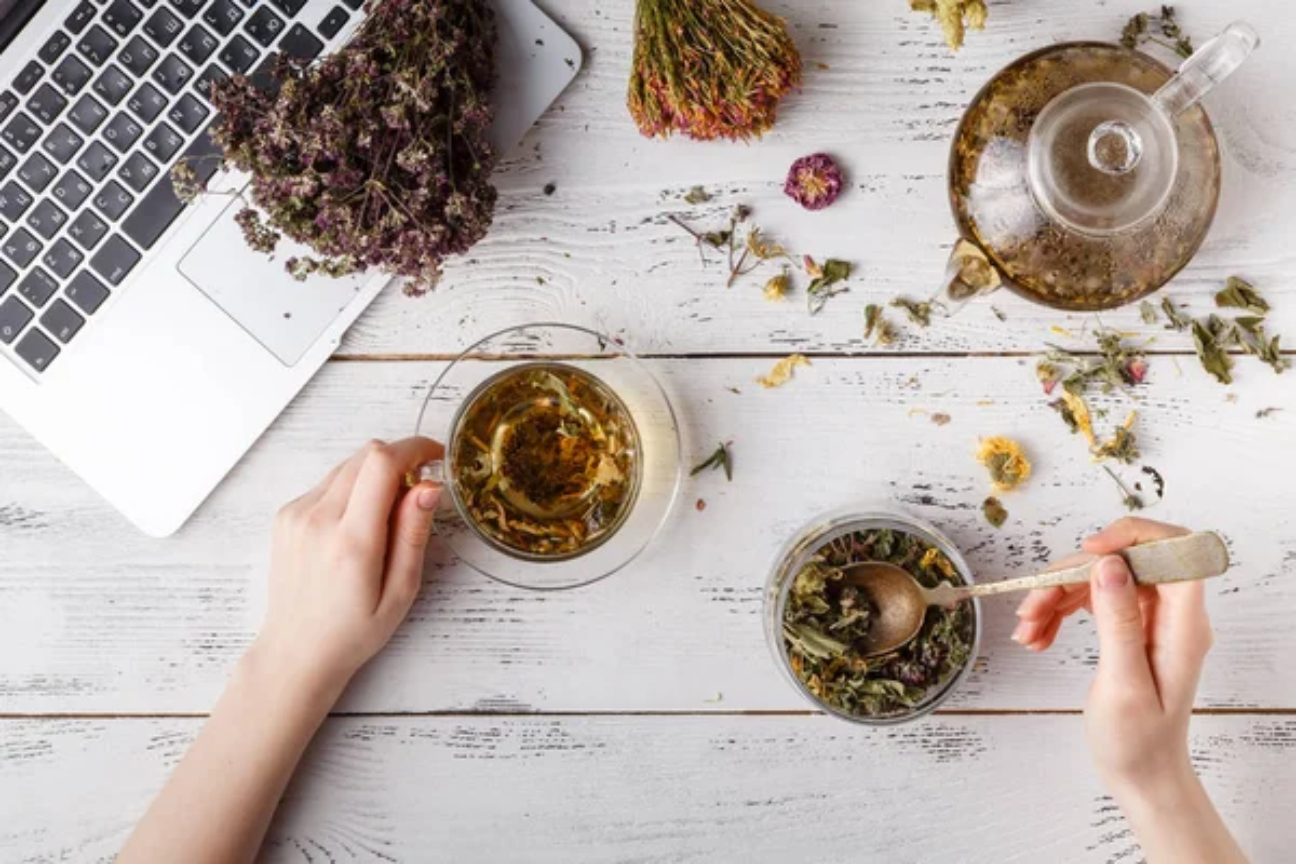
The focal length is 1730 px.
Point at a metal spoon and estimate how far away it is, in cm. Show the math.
Pixel: (916, 597)
Opposite edges: (878, 605), (1227, 549)
Apparent size = √((1227 - 878)² + (605 - 549)²) = 353 px
Real size ≈ 16.7 cm
Depth = focal length · real size / apparent size = 1730 · 16.7 / 353 = 81.8 cm
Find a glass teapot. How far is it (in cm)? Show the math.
Pixel: (1087, 173)
Opposite edges: (940, 299), (1253, 33)
Apparent size = √((1253 - 940)² + (299 - 33)²) = 411 px
Real size ≈ 18.5 cm
Depth = focal length · real size / apparent size = 1730 · 18.5 / 411 = 77.9 cm
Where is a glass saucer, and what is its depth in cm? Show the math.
Pixel: (614, 381)
Opposite edges: (523, 325), (590, 582)
Apparent size = √((590 - 523)² + (582 - 325)²) = 266 px
Real size ≈ 13.0 cm
Depth = focal length · real size / apparent size = 1730 · 13.0 / 266 = 84.5 cm
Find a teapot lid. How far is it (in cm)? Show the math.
Pixel: (1102, 158)
Opposite edges: (1040, 206), (1163, 111)
Apparent size = √((1163 - 1040)² + (206 - 111)²) = 155 px
Real size ≈ 6.9 cm
Depth = focal length · real size / apparent size = 1730 · 6.9 / 155 = 77.0 cm
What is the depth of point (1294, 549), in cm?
85.8
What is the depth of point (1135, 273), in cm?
78.4
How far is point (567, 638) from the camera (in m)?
0.861
